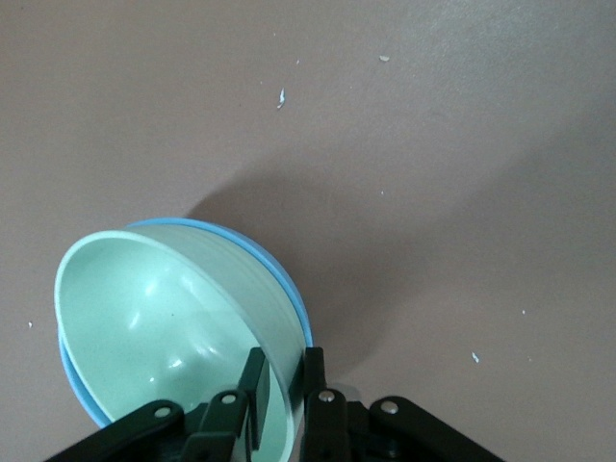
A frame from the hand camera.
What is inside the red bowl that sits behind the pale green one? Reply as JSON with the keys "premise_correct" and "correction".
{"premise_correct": false, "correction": "The bowl behind the pale green one is blue, not red, and the pale green bowl is nested in it."}
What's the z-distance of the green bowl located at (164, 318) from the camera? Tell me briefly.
20.8 centimetres or so.
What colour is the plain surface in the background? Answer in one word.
Taupe
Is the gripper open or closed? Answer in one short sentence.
The gripper is partly open, with a gap between its two fingers.
